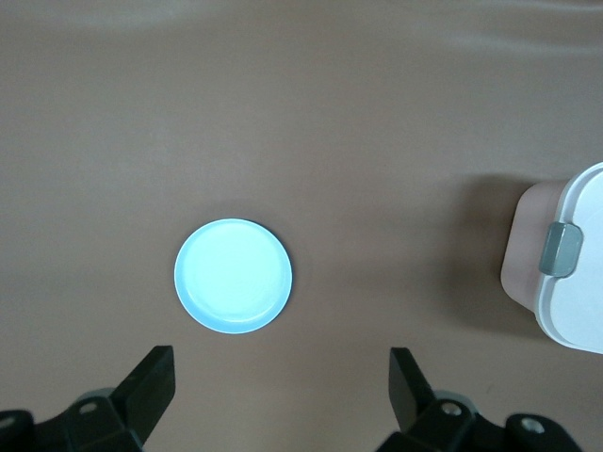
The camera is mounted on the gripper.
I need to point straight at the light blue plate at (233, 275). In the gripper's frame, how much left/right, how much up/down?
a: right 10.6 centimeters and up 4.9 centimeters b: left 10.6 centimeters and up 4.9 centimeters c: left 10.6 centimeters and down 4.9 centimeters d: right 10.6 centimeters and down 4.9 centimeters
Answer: c: left 10.6 centimeters and down 4.9 centimeters
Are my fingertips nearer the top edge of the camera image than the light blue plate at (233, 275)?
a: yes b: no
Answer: b: no
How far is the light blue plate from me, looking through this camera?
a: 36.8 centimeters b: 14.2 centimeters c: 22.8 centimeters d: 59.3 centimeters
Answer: d: 59.3 centimeters
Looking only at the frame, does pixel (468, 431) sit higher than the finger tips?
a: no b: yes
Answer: a: no
